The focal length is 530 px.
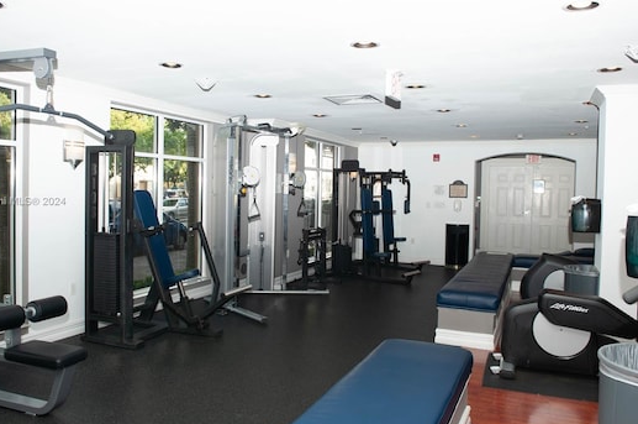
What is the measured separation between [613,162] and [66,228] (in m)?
4.71

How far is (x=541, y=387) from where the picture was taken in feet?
12.3

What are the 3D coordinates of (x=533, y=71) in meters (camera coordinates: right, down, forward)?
(1.59, -1.05, 3.95)

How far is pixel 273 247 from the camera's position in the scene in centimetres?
711

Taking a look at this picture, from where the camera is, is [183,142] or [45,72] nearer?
[45,72]

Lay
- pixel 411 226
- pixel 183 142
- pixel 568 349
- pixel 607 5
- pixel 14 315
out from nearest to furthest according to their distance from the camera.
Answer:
pixel 607 5
pixel 14 315
pixel 568 349
pixel 183 142
pixel 411 226

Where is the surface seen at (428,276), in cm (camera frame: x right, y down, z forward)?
(173, 101, 840)

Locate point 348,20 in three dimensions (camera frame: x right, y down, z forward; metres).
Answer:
(0.16, -1.03, 2.81)

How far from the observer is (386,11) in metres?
2.68

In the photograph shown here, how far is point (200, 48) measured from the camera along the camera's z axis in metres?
3.43

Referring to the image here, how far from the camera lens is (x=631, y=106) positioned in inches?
176

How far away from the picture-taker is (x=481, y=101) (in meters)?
5.32

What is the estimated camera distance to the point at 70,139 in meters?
4.43

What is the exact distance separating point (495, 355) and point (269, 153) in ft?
12.9

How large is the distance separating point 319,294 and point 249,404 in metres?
3.41

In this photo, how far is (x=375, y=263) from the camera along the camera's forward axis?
8103 mm

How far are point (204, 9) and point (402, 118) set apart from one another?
4.22 meters

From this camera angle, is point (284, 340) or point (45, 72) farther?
point (284, 340)

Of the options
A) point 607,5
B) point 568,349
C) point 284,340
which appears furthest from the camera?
point 284,340

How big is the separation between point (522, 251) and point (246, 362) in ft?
21.8

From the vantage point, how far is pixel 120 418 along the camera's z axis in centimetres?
307

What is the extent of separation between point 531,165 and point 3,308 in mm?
8356

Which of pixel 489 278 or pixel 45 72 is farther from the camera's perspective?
pixel 489 278
